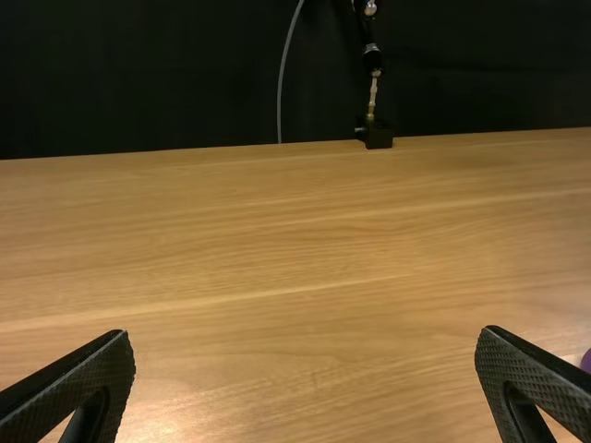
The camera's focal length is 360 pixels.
<question>is the surface at x=198, y=356 behind the surface at x=59, y=89 depth-wise
(Y/N)</question>
<answer>N</answer>
<question>The surface at x=126, y=120 — depth? A rough figure will do. Tell me briefly.</question>
<answer>Estimated at 61cm.</answer>
<question>How far does the surface at x=187, y=69 lie from the point of view of this shot? A rough figure will do. Tell me briefly.</question>
<answer>I'd say 60cm.</answer>
<question>depth from camera for the surface at x=445, y=62
A rough figure will do. Tell me briefly.</question>
<answer>That's 69cm.</answer>
<question>If I'm looking through this camera, how far away is the surface at x=105, y=327? A rough figure will do. Tell me briefly.</question>
<answer>The surface at x=105, y=327 sits about 28cm away.</answer>
